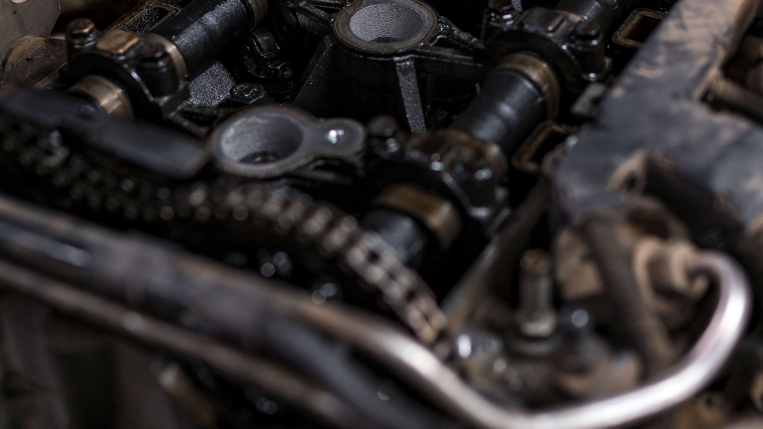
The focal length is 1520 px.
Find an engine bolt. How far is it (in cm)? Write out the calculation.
Position in the image: (536, 295)
Edges: (535, 250), (537, 336)
Span in pixels = √((537 - 535)² + (336 - 250)²) = 86 px
Actual span ≈ 3.7 cm
Distance from the camera = focal length · actual span / span in pixels = 1520 · 3.7 / 86 = 65.4 cm
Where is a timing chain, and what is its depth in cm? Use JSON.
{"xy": [152, 194], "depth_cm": 69.3}
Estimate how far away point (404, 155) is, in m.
0.728
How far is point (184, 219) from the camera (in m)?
0.687
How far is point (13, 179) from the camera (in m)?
0.738
